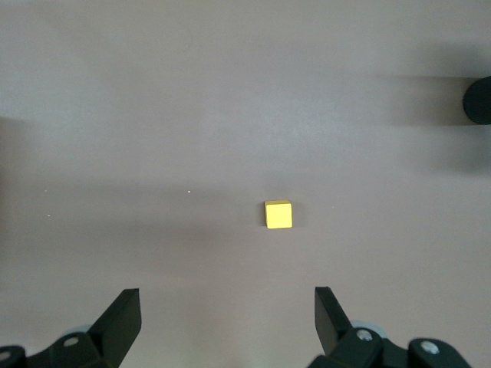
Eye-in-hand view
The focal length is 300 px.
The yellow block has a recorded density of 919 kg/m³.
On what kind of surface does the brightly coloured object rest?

It rests on a plain grey surface.

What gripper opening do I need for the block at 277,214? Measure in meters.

about 0.056 m

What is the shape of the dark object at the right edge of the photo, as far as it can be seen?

Rounded

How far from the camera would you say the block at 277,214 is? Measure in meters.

about 0.601 m

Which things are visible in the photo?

A small yellow block, a dark rounded object at the right edge and two black gripper fingers are visible on or above a grey surface.

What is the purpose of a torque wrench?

A torque wrench is used to tighten a fastener to a specified torque.

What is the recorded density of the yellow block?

The recorded density of the yellow block is 919 kg/m³.

